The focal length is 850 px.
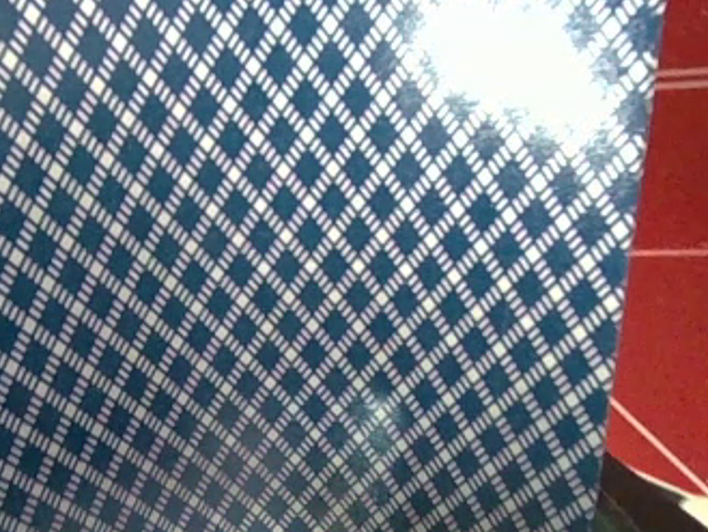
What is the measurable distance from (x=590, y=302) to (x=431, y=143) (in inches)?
0.77

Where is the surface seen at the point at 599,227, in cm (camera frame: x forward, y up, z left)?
(7.0, 0.3, -1.9)

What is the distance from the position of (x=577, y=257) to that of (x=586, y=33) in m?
0.018

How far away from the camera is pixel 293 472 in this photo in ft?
0.271

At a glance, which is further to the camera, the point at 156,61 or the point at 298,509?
the point at 298,509

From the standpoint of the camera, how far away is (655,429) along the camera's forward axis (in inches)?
7.44

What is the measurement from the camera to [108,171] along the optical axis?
2.53 inches

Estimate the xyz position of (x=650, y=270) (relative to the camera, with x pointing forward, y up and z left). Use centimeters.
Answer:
(18.5, 0.0, -6.2)

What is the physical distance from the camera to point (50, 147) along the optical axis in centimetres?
6.3

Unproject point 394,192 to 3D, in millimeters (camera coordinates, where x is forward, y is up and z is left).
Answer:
(68, 6, -3)

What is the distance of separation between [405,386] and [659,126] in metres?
0.127

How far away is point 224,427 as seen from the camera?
0.079 m

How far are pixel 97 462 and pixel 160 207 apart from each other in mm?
26

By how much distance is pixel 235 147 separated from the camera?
0.065 m

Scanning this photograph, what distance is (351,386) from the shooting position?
7.6 cm

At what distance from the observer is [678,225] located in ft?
0.599

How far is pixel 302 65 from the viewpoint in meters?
0.064

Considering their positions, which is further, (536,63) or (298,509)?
(298,509)

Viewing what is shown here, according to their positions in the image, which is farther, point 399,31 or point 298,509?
point 298,509
